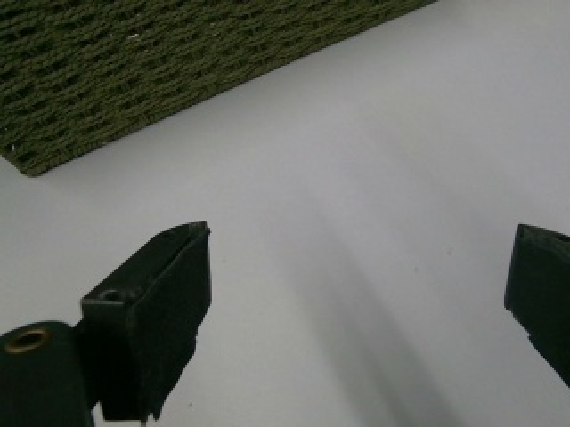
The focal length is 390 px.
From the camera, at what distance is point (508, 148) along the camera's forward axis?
225mm

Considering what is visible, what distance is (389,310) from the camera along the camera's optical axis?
0.188 metres

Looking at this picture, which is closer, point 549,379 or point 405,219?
point 549,379

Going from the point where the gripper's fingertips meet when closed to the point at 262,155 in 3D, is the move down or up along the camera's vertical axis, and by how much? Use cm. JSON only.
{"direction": "up", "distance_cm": 4.5}

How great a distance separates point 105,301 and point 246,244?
16.0 centimetres

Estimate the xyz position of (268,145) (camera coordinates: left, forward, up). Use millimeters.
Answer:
(11, 267, 47)

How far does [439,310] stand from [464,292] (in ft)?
0.053

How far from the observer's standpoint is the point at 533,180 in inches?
8.27

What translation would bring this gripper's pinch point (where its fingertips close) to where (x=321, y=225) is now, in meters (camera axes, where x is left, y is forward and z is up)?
(-0.002, 0.112, 0.000)

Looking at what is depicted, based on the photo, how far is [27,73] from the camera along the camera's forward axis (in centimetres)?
24.4

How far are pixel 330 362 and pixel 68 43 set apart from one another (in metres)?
0.234

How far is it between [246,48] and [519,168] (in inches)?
8.01

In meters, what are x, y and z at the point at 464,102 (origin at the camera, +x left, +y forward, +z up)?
(-0.122, 0.253, 0.076)

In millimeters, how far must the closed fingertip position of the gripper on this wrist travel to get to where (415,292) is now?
98

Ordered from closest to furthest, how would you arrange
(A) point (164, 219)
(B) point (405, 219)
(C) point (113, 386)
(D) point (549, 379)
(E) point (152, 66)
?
(C) point (113, 386), (D) point (549, 379), (B) point (405, 219), (A) point (164, 219), (E) point (152, 66)

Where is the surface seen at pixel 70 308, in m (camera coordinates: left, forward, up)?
(0.119, 0.227, -0.053)

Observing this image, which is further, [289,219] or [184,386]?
[289,219]

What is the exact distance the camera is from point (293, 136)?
26.6 cm

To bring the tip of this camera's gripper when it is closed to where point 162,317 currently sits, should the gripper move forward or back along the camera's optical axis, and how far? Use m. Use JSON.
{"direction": "back", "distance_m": 0.036}

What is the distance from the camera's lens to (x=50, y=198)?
27.9 cm

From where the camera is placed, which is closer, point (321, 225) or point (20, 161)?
point (321, 225)

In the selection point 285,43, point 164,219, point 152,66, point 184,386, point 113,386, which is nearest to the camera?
point 113,386

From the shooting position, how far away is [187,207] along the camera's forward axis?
0.250 meters

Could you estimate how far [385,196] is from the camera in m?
0.225

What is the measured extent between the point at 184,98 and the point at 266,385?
0.211 m

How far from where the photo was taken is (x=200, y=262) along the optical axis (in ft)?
0.295

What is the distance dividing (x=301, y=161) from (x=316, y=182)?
0.021m
